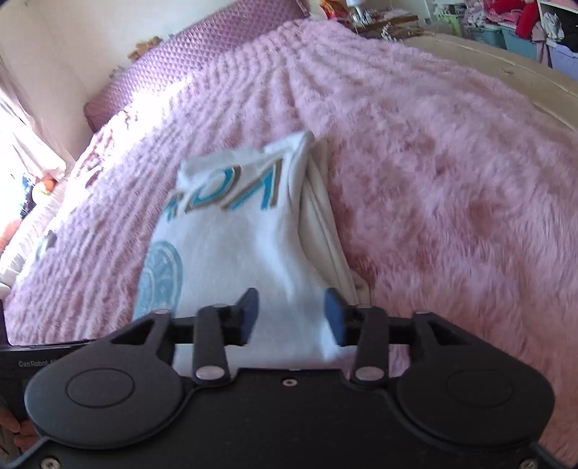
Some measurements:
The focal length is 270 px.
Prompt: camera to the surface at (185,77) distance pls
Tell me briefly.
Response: About 154.7 centimeters from the camera.

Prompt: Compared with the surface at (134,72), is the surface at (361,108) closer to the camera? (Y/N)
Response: Y.

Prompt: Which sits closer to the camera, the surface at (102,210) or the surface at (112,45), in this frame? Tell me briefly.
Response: Going with the surface at (102,210).

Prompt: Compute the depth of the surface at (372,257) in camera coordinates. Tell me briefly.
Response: About 17.9 centimeters from the camera.

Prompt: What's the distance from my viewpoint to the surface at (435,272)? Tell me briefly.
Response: 14.7 centimeters.

